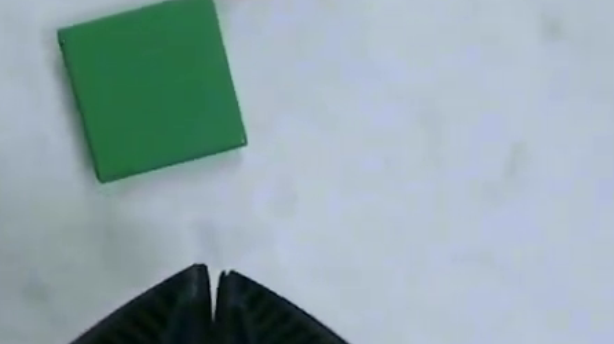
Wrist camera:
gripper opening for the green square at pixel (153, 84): 3.5 cm
